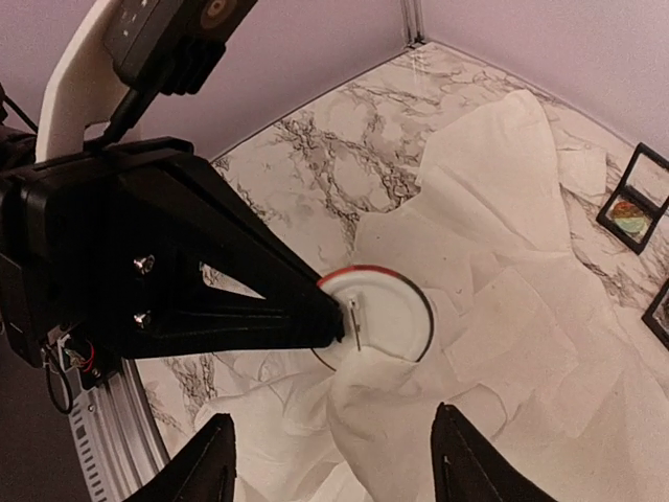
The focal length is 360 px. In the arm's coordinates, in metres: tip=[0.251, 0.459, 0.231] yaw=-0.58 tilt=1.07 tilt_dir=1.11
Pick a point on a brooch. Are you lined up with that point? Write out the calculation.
Brooch: at (382, 315)
Spot straight below the gripper: (384, 453)
Offset right in the picture ≈ 0.017 m
Offset up in the picture ≈ 0.034 m
Picture right, in the arm's axes = (cos(yaw), sin(yaw)) = (cos(-0.58), sin(-0.58)) = (0.836, -0.548)
Picture up, in the arm's axes = (-sin(yaw), cos(yaw)) = (0.548, 0.836)
Move = offset right × picture right + offset up × picture up = 0.017 × (0.836, -0.548) + 0.034 × (0.548, 0.836) = (0.033, 0.019) m
Target = tip + move = (0.251, 0.459) + (0.033, 0.019) = (0.284, 0.478) m
Length of the move = √(0.033² + 0.019²) = 0.038 m
Lined up (within 0.02 m)? 0.038 ≥ 0.02, so no
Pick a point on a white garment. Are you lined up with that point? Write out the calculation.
White garment: at (523, 315)
Spot straight below the gripper: (384, 453)
Offset right in the picture ≈ 0.130 m
Offset up in the picture ≈ 0.096 m
Picture right, in the arm's axes = (cos(yaw), sin(yaw)) = (cos(-0.58), sin(-0.58)) = (0.836, -0.548)
Picture up, in the arm's axes = (-sin(yaw), cos(yaw)) = (0.548, 0.836)
Move = offset right × picture right + offset up × picture up = 0.130 × (0.836, -0.548) + 0.096 × (0.548, 0.836) = (0.161, 0.009) m
Target = tip + move = (0.251, 0.459) + (0.161, 0.009) = (0.412, 0.468) m
Length of the move = √(0.161² + 0.009²) = 0.161 m
Lined up (within 0.02 m)? 0.161 ≥ 0.02, so no
